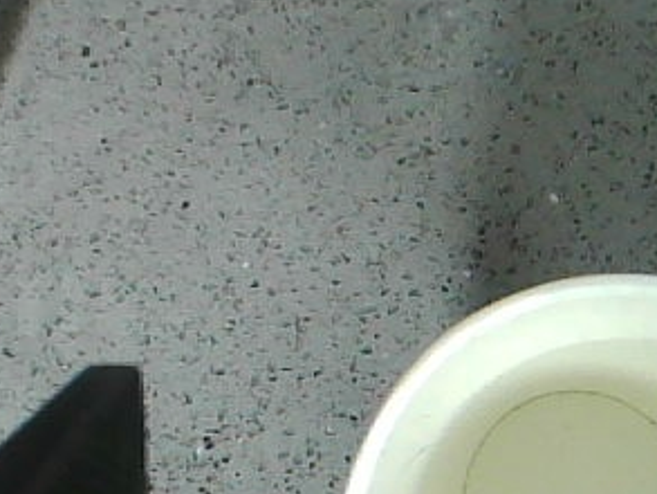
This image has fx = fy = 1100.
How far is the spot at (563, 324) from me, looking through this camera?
19.5 cm
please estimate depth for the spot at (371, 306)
30.4 cm
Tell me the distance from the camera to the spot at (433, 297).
30.2 cm
